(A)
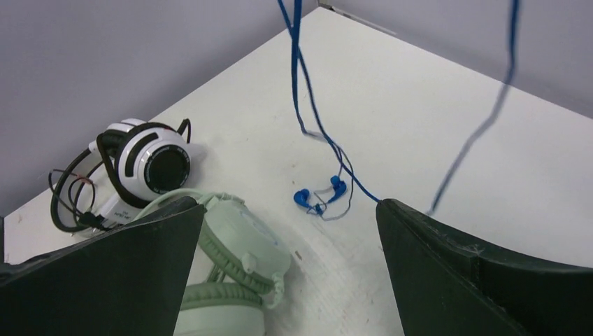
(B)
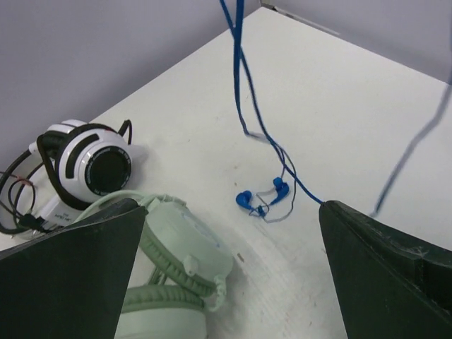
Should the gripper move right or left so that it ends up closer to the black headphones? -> Left
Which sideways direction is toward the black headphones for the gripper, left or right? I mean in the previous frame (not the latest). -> Left
